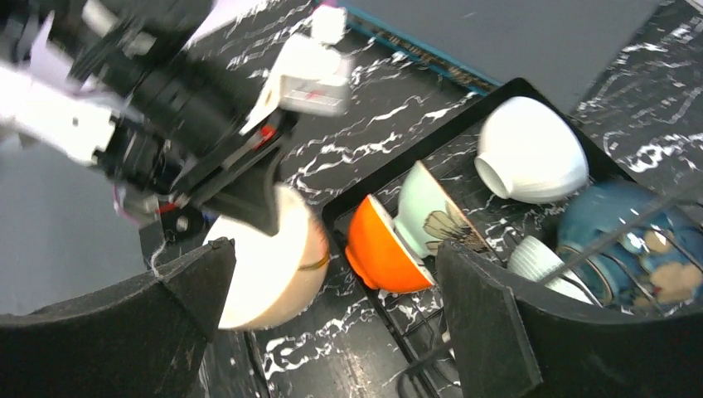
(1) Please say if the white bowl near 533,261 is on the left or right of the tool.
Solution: right
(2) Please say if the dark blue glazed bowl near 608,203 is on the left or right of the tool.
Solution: right
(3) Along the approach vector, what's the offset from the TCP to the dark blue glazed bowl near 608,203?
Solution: 11.1cm
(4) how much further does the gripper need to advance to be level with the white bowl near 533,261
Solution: 7.7cm
